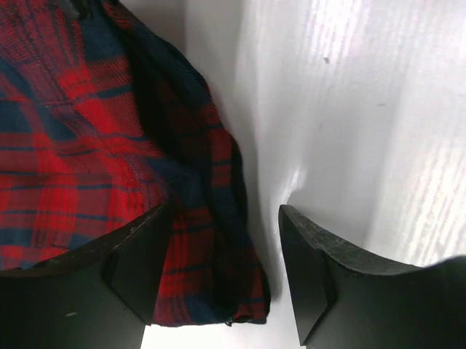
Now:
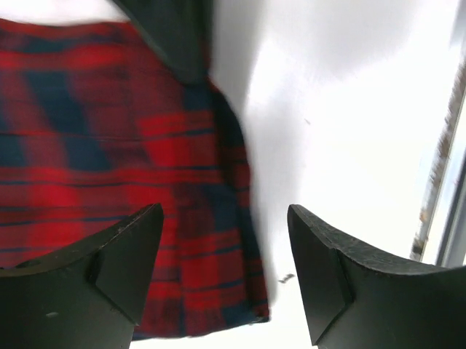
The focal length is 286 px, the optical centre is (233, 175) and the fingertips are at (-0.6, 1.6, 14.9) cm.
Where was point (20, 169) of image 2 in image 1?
[19, 135]
